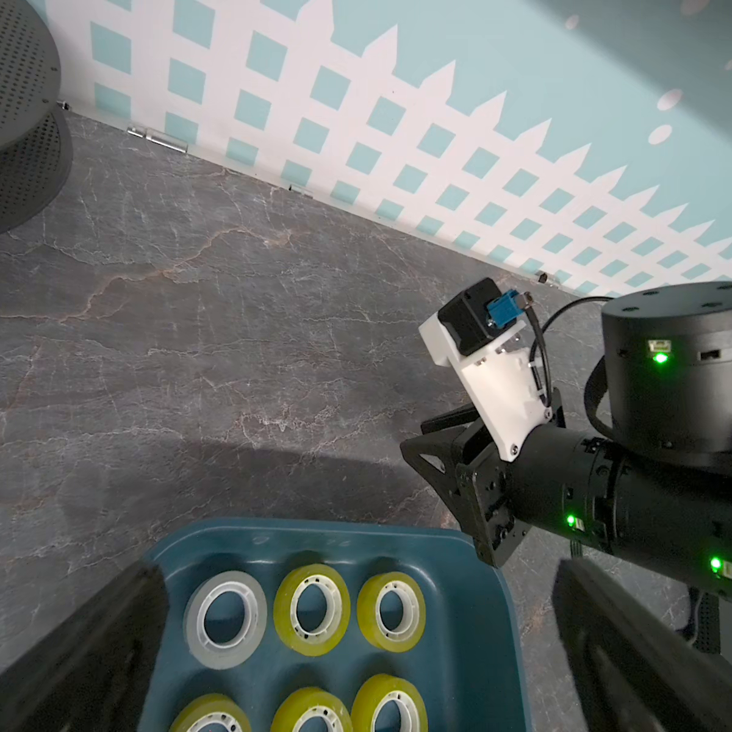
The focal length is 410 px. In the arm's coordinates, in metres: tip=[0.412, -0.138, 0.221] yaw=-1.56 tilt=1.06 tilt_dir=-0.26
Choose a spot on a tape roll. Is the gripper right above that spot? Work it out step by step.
Tape roll: pixel (313, 642)
Going straight down, the gripper lands at: (213, 599)
Error right in the image ≈ 0.067 m
Error up in the image ≈ -0.022 m
Image right, in the arm's axes = (cos(yaw), sin(yaw)) = (cos(-1.56), sin(-1.56)) = (0.011, -1.000)
Image up, in the arm's axes = (-sin(yaw), cos(yaw)) = (1.000, 0.011)
Move = error right × image right + error up × image up = 0.067 × (0.011, -1.000) + (-0.022) × (1.000, 0.011) = (-0.021, -0.067) m
Target = tip + move = (0.412, -0.138) + (-0.021, -0.067) = (0.391, -0.205) m
Distance to move = √((-0.021)² + (-0.067)²) = 0.070 m
Lined up (within 0.02 m)? 0.070 ≥ 0.02, so no
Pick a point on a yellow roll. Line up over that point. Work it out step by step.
Yellow roll: pixel (382, 690)
Going straight down, the gripper lands at: (213, 599)
Error right in the image ≈ 0.117 m
Error up in the image ≈ -0.047 m
Image right, in the arm's axes = (cos(yaw), sin(yaw)) = (cos(-1.56), sin(-1.56)) = (0.011, -1.000)
Image up, in the arm's axes = (-sin(yaw), cos(yaw)) = (1.000, 0.011)
Move = error right × image right + error up × image up = 0.117 × (0.011, -1.000) + (-0.047) × (1.000, 0.011) = (-0.046, -0.118) m
Target = tip + move = (0.412, -0.138) + (-0.046, -0.118) = (0.366, -0.256) m
Distance to move = √((-0.046)² + (-0.118)²) = 0.127 m
Lined up before moving (within 0.02 m)? 0.127 ≥ 0.02, so no
